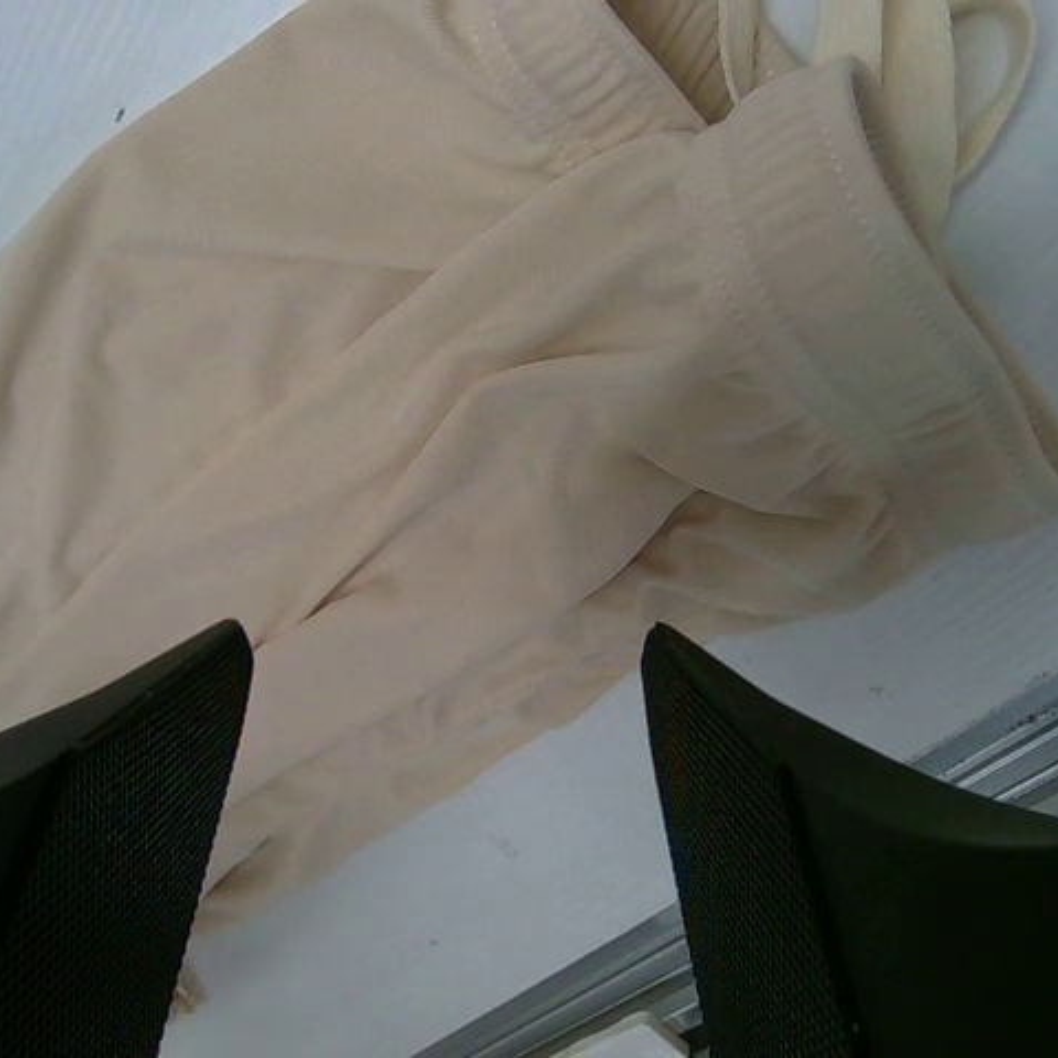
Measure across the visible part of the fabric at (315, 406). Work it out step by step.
Physical size ≈ 22.5 cm
Opposite edges: (168, 104), (490, 763)
Size in pixels = √((490 - 168)² + (763 - 104)²) = 733 px
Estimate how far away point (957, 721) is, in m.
0.254
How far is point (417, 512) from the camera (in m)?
0.260
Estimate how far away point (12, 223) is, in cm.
26.0
